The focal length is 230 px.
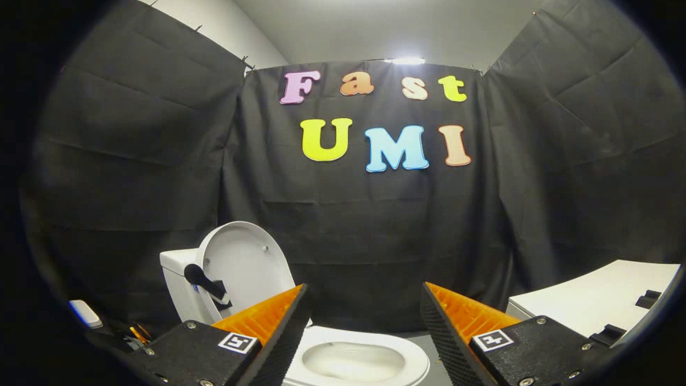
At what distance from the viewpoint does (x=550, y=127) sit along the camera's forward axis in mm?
709

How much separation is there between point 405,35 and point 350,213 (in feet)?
8.469

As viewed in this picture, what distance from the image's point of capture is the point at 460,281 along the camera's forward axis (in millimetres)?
1115

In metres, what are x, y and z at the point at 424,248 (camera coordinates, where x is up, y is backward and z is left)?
(-0.356, -1.190, -0.445)

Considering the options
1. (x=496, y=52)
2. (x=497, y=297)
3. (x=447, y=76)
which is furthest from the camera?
(x=496, y=52)

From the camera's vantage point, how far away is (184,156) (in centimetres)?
105.8

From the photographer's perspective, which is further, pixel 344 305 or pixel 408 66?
pixel 408 66

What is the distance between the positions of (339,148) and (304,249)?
0.722 meters

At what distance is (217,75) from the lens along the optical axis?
4.362ft

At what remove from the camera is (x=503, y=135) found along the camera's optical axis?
1085mm

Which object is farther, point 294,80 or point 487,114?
point 294,80

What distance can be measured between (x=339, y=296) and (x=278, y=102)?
1.537 m

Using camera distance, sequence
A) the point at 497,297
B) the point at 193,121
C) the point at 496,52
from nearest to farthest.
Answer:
the point at 497,297 < the point at 193,121 < the point at 496,52

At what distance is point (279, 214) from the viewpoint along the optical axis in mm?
1305

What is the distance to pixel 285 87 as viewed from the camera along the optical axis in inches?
62.29

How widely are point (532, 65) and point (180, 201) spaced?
211.1 cm

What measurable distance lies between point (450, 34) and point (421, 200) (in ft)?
7.975

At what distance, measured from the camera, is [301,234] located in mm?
1271

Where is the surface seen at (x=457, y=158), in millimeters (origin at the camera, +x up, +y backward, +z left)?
(244, -1283, -705)

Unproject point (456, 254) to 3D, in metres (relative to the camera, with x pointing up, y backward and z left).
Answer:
(-0.409, -1.155, -0.642)

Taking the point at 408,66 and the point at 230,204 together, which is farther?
the point at 408,66

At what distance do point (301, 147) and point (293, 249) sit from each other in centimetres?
71.0

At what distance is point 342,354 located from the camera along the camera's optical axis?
0.484m
